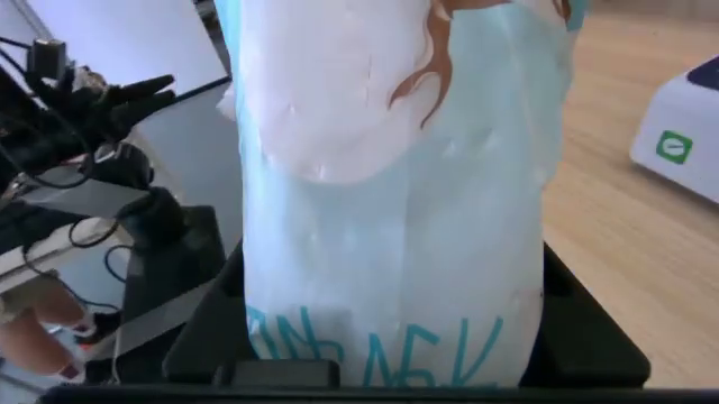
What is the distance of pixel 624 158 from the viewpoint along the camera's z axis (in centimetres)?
26.2

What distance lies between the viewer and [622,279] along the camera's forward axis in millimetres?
200

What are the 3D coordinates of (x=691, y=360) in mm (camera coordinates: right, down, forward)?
(149, 71, 166)

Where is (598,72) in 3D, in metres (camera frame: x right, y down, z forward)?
(0.228, -0.125, 0.353)

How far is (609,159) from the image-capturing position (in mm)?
265

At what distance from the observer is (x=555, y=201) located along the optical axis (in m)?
0.25

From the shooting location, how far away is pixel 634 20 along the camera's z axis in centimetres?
41.1

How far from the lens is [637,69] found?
0.34m

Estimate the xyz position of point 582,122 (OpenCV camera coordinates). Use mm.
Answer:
(183, -66, 303)

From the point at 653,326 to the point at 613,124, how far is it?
175 millimetres

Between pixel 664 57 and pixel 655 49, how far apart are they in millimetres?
19

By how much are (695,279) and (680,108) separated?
0.10 m

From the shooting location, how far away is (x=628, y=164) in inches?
10.12

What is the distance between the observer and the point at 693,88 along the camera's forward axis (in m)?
0.21

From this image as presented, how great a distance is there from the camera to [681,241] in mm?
206
